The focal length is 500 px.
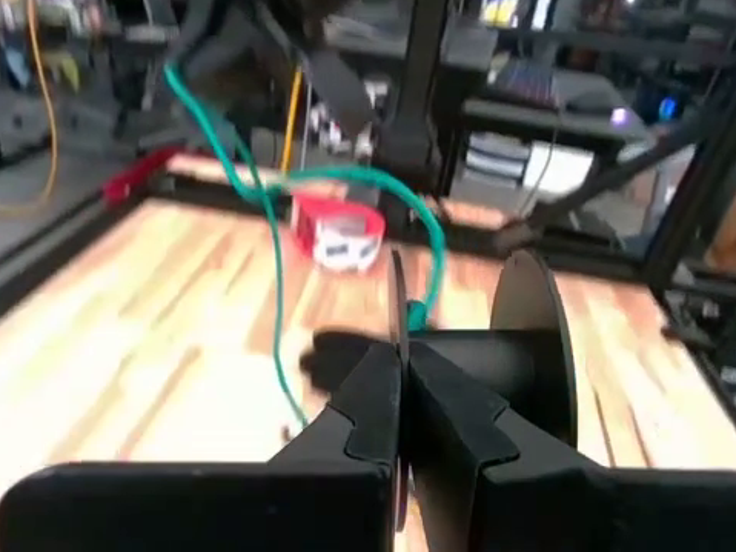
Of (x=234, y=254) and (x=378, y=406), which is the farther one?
(x=234, y=254)

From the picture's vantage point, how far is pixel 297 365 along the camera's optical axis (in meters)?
0.48

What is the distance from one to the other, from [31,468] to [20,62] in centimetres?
352.2

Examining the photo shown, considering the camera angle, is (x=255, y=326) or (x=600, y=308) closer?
(x=255, y=326)

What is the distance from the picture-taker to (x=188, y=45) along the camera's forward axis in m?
0.28

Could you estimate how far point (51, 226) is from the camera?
214.0 cm

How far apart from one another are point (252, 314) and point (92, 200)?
226.6cm

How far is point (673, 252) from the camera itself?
66.6cm

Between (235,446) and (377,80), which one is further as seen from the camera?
(377,80)

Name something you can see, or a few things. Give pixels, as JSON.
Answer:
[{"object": "cord", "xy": [357, 172]}]

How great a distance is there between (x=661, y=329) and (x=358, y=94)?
0.54 m

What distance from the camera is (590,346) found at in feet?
1.86

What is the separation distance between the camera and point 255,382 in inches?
17.78

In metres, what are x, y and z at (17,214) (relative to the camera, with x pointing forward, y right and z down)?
(2.197, -1.611, -0.283)

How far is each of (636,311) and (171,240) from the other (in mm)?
606

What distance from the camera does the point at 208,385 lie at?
439 millimetres

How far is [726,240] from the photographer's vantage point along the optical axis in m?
1.32

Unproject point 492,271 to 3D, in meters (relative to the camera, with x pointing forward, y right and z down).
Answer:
(0.685, 0.168, -0.006)
